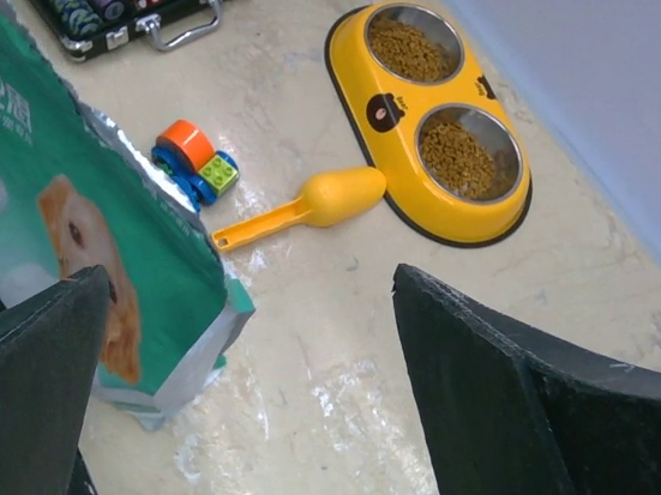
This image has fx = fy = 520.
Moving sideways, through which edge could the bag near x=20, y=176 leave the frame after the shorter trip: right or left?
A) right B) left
B
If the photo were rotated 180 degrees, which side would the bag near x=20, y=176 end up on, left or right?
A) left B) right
B
